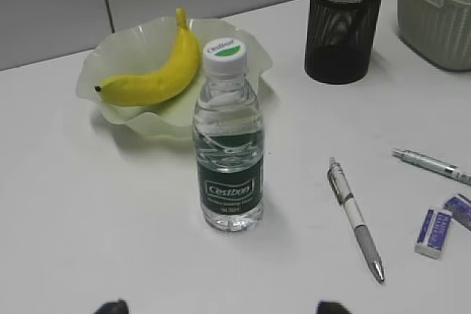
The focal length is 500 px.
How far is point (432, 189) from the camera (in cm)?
47.5
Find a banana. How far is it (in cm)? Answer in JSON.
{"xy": [126, 90], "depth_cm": 52.3}
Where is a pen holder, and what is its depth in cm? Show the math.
Location: (344, 4)
Endpoints: (308, 27), (373, 32)
Span in pixels = sqrt((373 - 308)**2 + (32 - 27)**2) = 65 px
True span ~ 7.3 cm
Depth = focal length * true span / span in pixels = 500 * 7.3 / 65 = 56.2 cm
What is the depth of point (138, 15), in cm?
69.3
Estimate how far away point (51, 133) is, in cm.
57.6
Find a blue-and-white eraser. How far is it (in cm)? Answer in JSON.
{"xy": [468, 214], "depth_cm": 43.9}
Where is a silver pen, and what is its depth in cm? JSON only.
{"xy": [335, 173], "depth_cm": 49.3}
